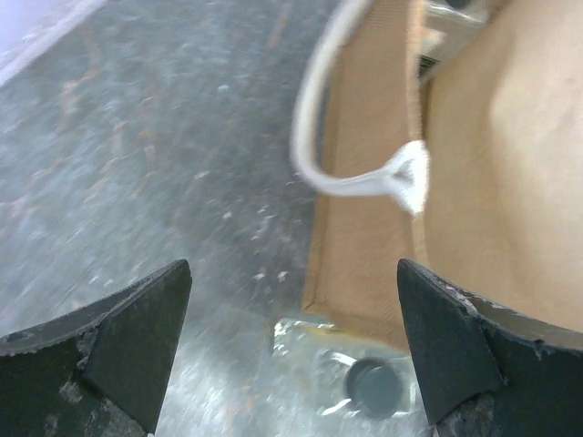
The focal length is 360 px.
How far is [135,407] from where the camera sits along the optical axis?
98 mm

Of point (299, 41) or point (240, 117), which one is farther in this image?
point (299, 41)

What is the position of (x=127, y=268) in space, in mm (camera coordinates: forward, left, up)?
(360, 173, -51)

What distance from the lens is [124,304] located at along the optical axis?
0.10m

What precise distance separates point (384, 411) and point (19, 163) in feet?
1.31

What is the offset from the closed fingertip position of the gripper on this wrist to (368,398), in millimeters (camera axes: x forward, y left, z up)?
(67, -46, -91)

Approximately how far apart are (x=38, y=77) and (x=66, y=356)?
41.3cm

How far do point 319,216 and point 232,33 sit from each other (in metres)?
0.24

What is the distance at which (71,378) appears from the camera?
7.1 centimetres

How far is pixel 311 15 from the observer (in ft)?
1.49

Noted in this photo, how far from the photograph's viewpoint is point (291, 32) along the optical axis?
44.4 cm

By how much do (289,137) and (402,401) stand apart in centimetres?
30.1

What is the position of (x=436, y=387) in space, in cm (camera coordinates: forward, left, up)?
(10.6, -4.2, -5.1)

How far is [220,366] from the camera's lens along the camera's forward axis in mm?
366

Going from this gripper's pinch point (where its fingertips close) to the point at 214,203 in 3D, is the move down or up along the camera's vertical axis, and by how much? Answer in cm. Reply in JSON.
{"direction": "up", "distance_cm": 3.5}

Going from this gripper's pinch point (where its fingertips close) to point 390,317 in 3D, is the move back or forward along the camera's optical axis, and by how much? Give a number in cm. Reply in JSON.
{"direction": "forward", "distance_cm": 8.8}

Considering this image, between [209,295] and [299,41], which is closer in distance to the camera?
[209,295]

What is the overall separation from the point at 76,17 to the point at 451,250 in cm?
49.0

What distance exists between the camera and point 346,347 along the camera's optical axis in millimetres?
399

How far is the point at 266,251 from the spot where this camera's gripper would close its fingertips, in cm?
24.8

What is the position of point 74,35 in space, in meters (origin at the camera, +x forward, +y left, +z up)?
(0.383, 0.243, 0.199)

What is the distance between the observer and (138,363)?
100 millimetres

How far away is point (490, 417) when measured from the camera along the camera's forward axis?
7.7 cm

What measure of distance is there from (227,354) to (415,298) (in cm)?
29.3

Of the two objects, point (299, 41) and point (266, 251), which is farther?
point (299, 41)
